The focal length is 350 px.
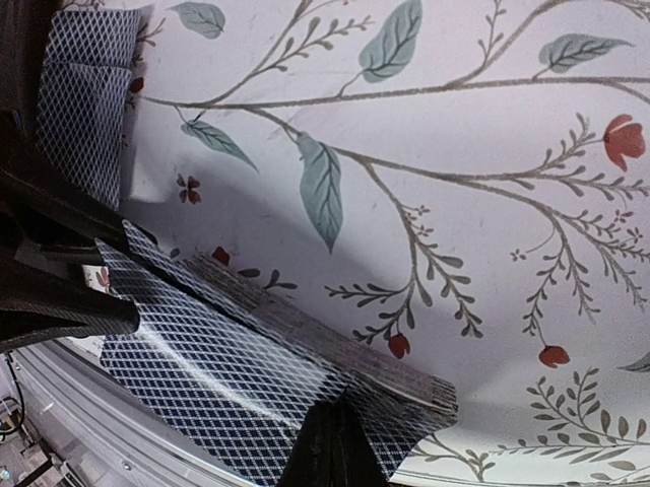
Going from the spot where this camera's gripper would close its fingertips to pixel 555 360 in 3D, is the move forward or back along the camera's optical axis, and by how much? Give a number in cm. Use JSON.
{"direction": "back", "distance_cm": 1.8}

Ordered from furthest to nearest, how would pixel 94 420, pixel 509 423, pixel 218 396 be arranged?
pixel 94 420 > pixel 218 396 > pixel 509 423

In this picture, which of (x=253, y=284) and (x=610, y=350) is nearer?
(x=610, y=350)

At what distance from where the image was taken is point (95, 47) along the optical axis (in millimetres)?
100

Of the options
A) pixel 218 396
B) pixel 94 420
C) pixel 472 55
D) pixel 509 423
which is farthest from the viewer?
pixel 94 420

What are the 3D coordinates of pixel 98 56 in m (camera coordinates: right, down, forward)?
(-0.090, -0.072, 0.102)

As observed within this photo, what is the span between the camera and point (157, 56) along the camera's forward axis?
95 millimetres

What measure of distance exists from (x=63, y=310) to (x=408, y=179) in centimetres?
9.2

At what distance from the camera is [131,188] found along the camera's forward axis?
0.116m

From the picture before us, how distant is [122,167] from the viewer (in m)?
0.115

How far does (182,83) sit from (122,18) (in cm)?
4.6

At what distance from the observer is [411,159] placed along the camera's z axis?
0.250 feet

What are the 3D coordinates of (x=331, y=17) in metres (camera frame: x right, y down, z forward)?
(0.001, -0.055, 0.072)

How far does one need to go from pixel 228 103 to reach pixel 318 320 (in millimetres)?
67

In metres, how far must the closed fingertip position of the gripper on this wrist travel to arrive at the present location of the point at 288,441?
0.019

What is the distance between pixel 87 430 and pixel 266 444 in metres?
0.285

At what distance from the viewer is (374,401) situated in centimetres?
8.7

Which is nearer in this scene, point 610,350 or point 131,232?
point 610,350

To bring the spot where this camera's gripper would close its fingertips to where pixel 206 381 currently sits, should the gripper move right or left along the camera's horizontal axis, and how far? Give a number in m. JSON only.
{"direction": "left", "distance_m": 0.042}

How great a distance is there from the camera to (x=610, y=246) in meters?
0.062

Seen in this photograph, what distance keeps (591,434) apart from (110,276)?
0.167 metres

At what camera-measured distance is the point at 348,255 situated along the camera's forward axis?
0.294 ft

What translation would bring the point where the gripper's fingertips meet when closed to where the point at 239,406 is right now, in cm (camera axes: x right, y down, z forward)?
(-3.1, 0.3, 1.1)

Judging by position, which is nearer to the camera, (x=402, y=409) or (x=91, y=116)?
(x=402, y=409)

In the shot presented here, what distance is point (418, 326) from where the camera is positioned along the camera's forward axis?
3.45 inches

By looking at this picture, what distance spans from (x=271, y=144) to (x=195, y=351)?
0.071m

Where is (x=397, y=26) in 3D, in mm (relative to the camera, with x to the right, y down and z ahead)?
(16, -49, 68)
